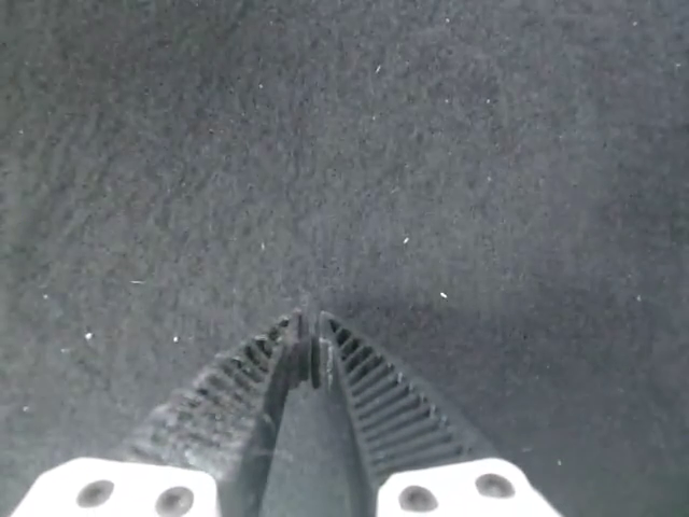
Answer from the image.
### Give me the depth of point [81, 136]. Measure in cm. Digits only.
15.2

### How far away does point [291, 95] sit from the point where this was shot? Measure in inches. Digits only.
6.0

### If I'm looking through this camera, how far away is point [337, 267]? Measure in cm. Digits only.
14.2

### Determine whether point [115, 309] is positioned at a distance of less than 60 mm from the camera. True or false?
false

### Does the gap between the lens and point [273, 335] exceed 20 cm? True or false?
false

